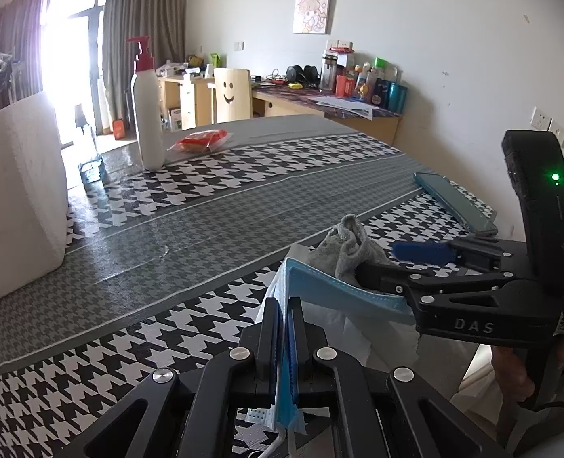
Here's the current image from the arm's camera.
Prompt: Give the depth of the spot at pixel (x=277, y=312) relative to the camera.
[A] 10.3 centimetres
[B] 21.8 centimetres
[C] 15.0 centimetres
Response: A

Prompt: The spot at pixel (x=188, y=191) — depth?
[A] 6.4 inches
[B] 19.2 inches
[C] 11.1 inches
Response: C

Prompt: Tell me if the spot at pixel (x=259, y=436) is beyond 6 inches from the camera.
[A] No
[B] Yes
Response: A

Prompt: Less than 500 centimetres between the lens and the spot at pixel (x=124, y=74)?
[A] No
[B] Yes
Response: B

